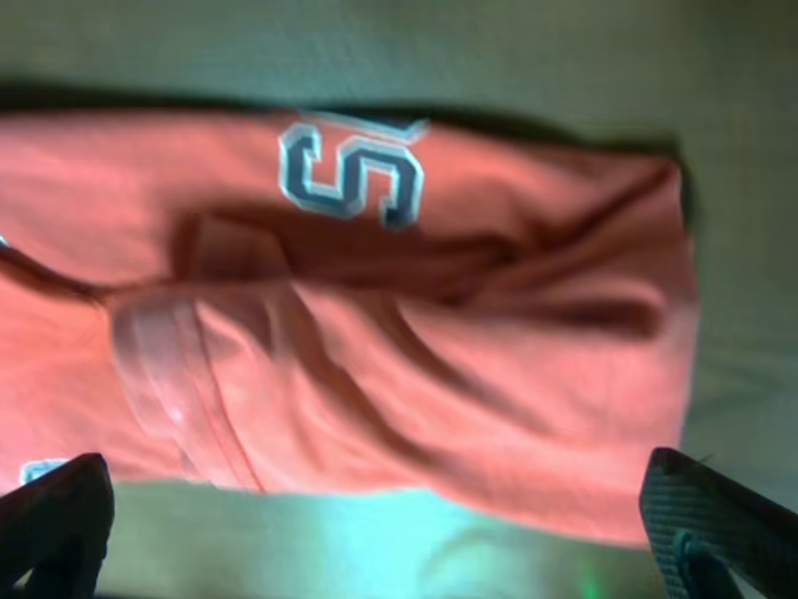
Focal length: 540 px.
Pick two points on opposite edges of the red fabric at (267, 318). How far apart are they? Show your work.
True size ≈ 14.3 cm
Endpoints: (261, 491), (276, 114)
Apparent size = sqrt((276 - 261)^2 + (491 - 114)^2) = 377 px
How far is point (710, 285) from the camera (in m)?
0.20
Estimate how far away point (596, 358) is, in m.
0.18
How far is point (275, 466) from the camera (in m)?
0.20
